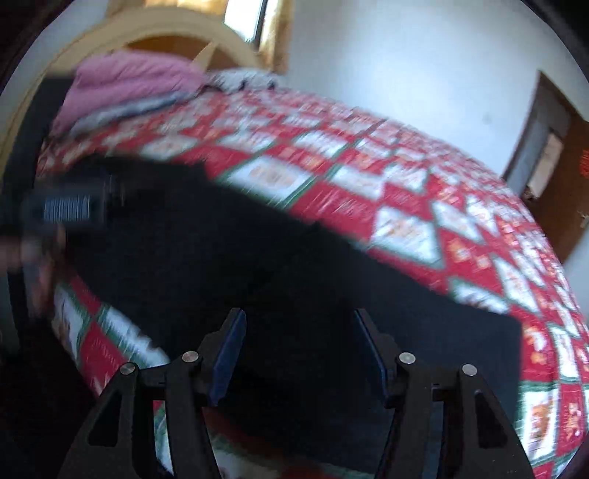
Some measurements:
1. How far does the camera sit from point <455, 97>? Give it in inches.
That's 53.1 inches.
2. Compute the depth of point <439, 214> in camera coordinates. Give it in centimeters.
Roughly 28.2 centimeters.
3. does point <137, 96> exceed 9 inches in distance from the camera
Yes
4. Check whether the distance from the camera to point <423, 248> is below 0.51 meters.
Yes
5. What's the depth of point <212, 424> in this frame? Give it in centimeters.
Point <212, 424> sits about 9.1 centimeters away.
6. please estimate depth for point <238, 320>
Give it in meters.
The camera is 0.104 meters from point <238, 320>.
